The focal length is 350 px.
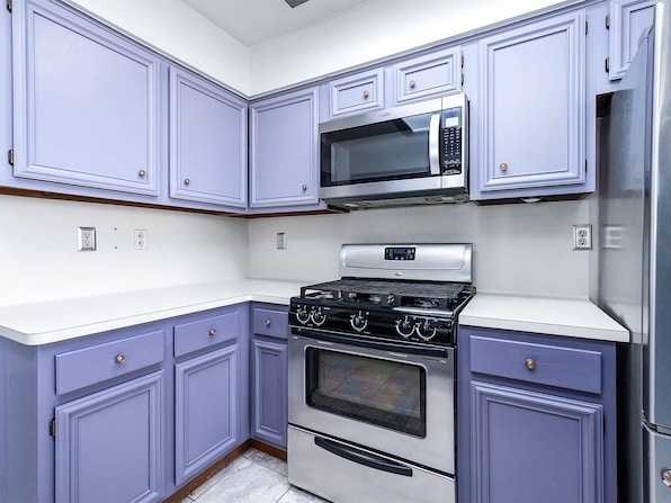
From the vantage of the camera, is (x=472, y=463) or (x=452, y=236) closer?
(x=472, y=463)

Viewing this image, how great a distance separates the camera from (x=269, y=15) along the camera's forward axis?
2.04 meters

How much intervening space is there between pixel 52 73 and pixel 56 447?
134cm

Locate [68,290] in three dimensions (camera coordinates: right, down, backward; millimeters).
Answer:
(-1268, 187, -1635)

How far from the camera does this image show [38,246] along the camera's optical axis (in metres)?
1.54

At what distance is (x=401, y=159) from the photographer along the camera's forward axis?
1692 mm

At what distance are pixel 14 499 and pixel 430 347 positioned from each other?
1.55m

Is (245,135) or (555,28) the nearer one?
(555,28)

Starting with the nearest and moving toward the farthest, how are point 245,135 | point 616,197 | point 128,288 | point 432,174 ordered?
point 616,197 → point 432,174 → point 128,288 → point 245,135

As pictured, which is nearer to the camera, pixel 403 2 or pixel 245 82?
pixel 403 2

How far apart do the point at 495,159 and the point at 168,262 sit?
188cm

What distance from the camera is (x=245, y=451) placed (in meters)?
1.92

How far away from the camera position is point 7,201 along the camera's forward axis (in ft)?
4.76

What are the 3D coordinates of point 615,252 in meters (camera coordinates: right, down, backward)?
(1.04, 0.00, -1.29)

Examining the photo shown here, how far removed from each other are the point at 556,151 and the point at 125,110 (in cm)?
189

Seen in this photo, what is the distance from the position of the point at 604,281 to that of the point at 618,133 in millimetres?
615

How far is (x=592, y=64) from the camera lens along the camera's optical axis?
1398 mm

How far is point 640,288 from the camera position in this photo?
98 centimetres

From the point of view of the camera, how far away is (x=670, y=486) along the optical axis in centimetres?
88

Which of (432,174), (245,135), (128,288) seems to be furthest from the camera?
(245,135)

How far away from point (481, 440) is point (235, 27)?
100 inches

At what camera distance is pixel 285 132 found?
212 centimetres

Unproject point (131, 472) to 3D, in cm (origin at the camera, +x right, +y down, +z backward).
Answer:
(-78, 84, -132)
